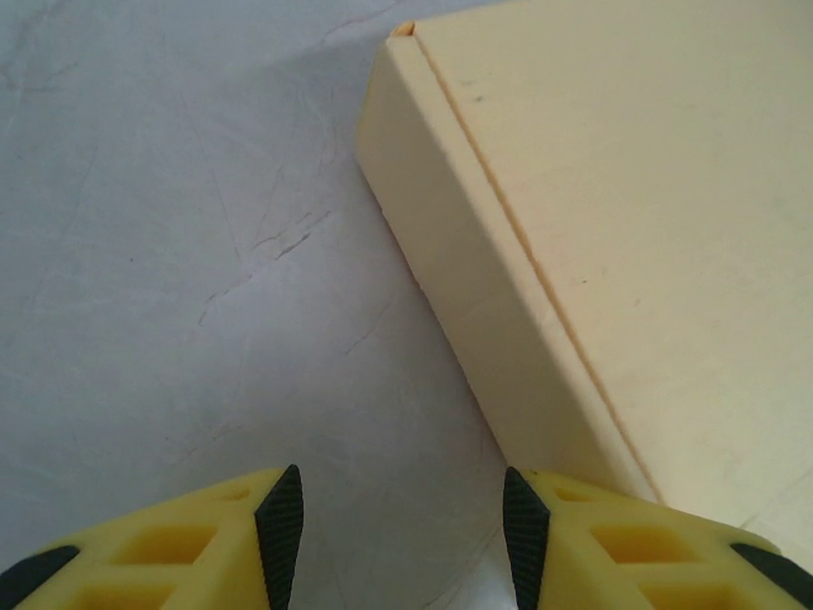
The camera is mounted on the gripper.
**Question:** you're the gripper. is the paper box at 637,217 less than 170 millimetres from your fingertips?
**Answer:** yes

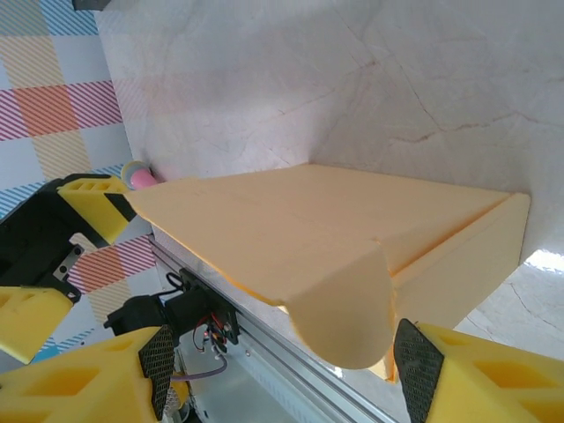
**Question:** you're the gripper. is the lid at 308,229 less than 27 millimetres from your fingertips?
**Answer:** no

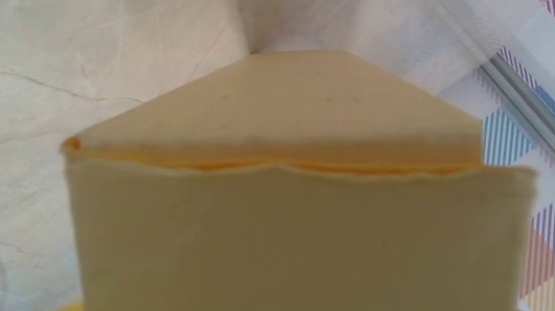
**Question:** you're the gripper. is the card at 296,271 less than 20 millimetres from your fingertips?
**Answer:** no

